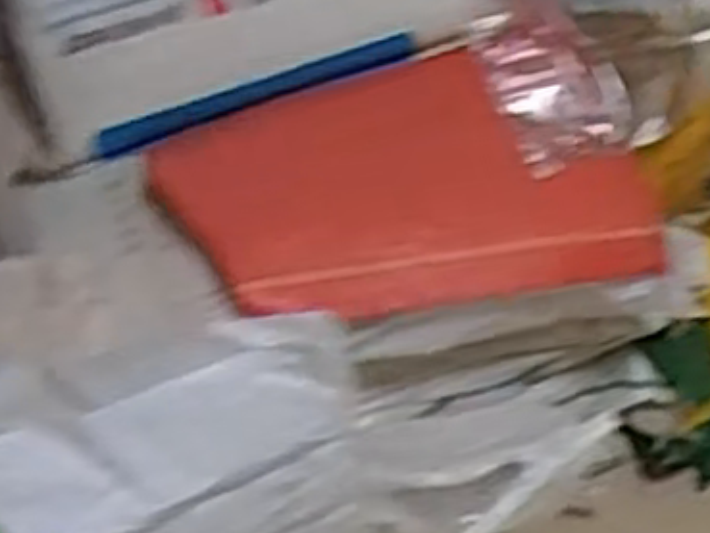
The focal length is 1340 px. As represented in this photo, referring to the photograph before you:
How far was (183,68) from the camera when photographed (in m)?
1.27

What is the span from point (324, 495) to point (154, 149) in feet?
1.26

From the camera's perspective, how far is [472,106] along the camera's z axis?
129.5 centimetres

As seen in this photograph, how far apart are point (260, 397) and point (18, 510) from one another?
18.5 cm

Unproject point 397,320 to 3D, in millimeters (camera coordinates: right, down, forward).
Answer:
(38, 48, 1193)

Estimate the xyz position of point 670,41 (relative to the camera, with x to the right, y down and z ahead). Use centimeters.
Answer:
(31.7, -22.6, 131.9)

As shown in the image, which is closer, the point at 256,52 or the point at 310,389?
the point at 310,389

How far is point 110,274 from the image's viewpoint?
1286 millimetres

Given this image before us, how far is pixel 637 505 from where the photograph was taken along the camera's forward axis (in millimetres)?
1699

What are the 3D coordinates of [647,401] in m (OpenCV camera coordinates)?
(0.348, 0.161, 1.588)

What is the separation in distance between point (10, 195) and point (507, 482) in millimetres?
555

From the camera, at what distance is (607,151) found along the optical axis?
50.66 inches

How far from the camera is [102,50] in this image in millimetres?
1272

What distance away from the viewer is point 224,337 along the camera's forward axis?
39.32 inches

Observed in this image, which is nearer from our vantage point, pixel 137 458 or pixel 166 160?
pixel 137 458

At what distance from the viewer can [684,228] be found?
1.47 meters

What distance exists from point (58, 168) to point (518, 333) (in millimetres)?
477

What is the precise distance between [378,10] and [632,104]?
0.861ft

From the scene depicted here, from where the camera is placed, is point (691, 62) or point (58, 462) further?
point (691, 62)

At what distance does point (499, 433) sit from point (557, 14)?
41.9cm

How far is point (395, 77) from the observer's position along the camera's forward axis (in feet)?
4.28
